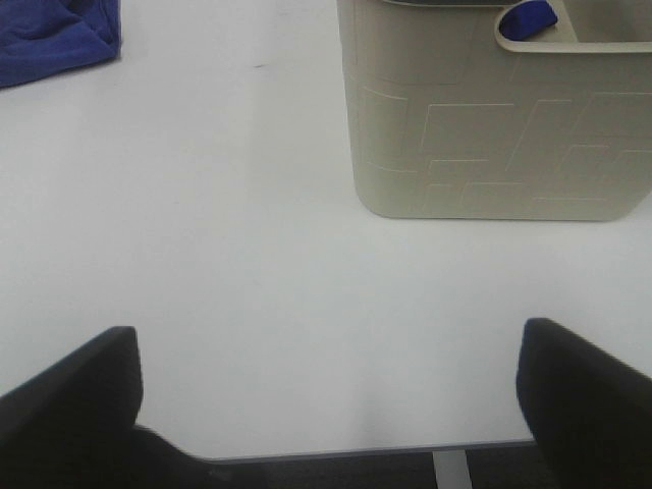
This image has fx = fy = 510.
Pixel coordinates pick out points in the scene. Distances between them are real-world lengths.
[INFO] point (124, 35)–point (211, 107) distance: 14.6 centimetres
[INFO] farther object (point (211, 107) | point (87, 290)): point (211, 107)
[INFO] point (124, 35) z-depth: 52.0 centimetres
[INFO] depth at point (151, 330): 33.6 centimetres
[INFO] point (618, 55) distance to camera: 23.3 centimetres
